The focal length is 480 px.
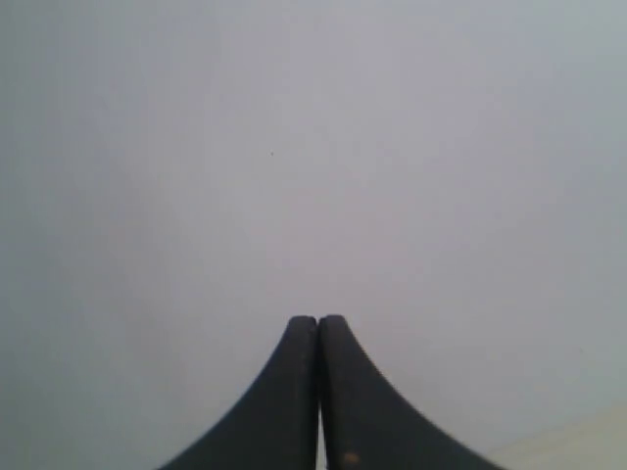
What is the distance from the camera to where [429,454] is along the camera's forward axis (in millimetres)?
63

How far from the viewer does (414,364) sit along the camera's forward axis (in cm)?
49.9

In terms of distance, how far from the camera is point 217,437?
2.78 inches
